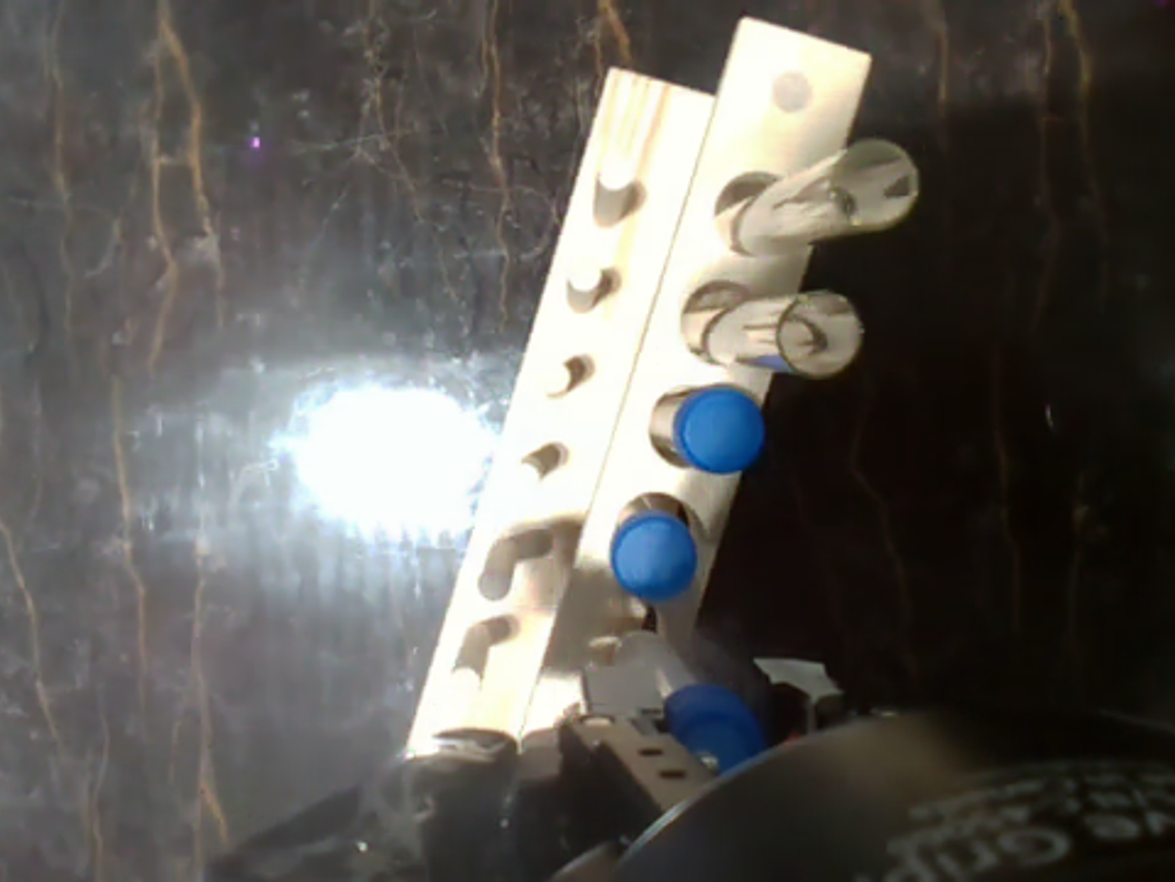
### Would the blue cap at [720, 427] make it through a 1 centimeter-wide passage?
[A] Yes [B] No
B

